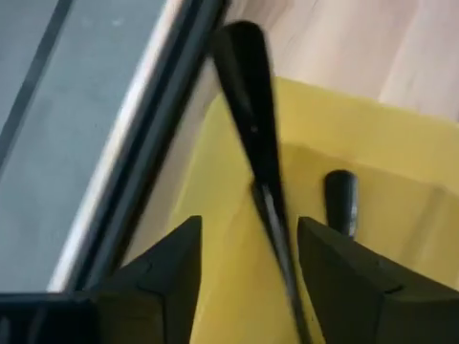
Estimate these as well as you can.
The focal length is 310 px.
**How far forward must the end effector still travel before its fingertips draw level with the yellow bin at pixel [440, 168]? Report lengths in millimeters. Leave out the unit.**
43

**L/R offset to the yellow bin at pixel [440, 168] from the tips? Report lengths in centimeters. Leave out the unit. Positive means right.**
+9.4

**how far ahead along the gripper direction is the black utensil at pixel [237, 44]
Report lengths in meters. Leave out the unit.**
0.008

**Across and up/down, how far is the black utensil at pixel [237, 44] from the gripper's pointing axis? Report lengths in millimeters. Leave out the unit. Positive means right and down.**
[-5, -61]

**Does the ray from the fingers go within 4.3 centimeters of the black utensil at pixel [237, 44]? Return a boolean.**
false

